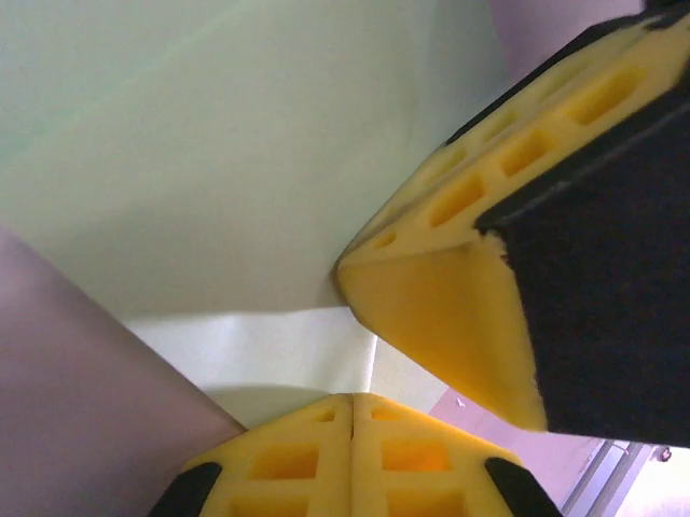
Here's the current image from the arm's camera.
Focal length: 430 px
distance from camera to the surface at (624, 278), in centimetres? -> The surface at (624, 278) lies at roughly 4.7 centimetres from the camera.
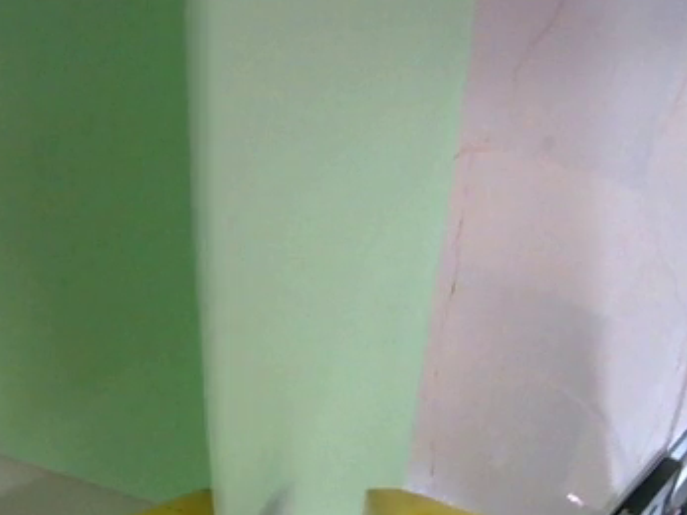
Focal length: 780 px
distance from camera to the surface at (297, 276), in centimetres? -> The surface at (297, 276) lies at roughly 8.9 centimetres from the camera.
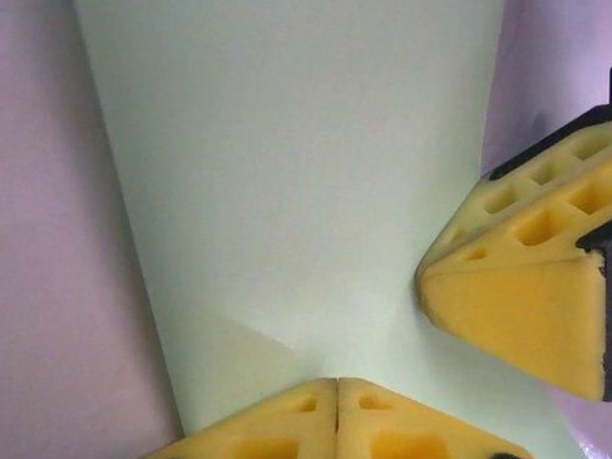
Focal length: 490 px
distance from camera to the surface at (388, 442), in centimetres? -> The surface at (388, 442) lies at roughly 7.2 centimetres from the camera.
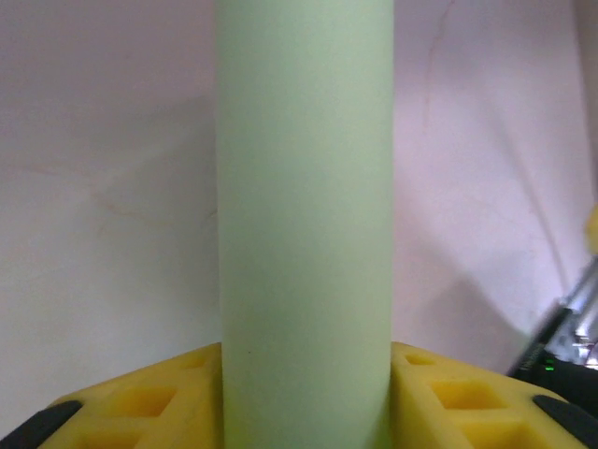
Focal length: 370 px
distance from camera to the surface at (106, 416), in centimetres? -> The surface at (106, 416) lies at roughly 6.0 centimetres from the camera.
